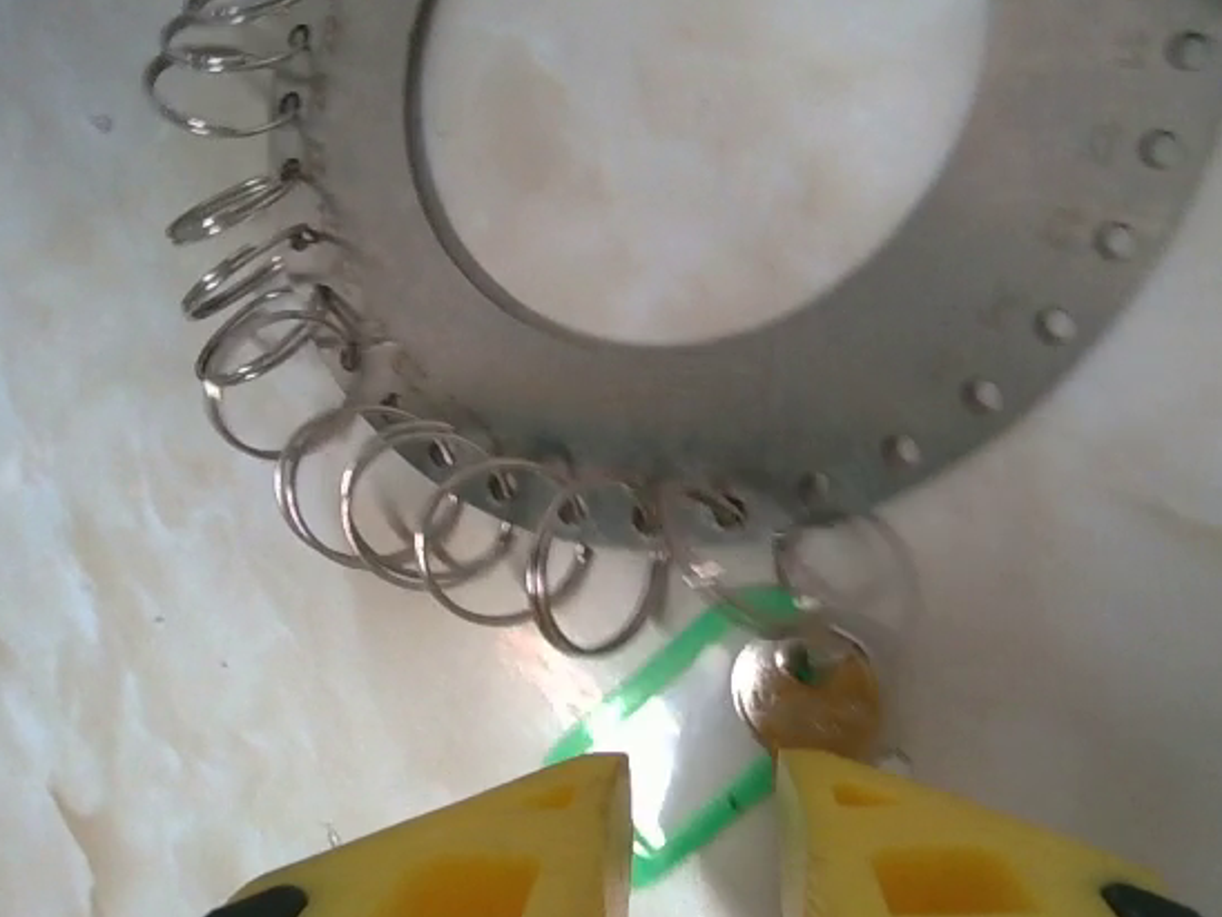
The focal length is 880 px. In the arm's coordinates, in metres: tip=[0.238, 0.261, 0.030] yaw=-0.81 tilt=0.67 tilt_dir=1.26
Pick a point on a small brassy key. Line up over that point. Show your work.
Small brassy key: pixel (808, 692)
Spot straight below the gripper: (760, 756)
Error right in the image ≈ 0.007 m
Error up in the image ≈ 0.009 m
Image right, in the arm's axes = (cos(yaw), sin(yaw)) = (cos(-0.81), sin(-0.81)) = (0.689, -0.724)
Image up, in the arm's axes = (-sin(yaw), cos(yaw)) = (0.724, 0.689)
Move = error right * image right + error up * image up = 0.007 * (0.689, -0.724) + 0.009 * (0.724, 0.689) = (0.011, 0.001) m
Target = tip + move = (0.238, 0.261) + (0.011, 0.001) = (0.249, 0.262) m
Distance to move = sqrt(0.011^2 + 0.001^2) = 0.011 m
Lined up before moving (within 0.02 m)? 0.011 < 0.02, so yes
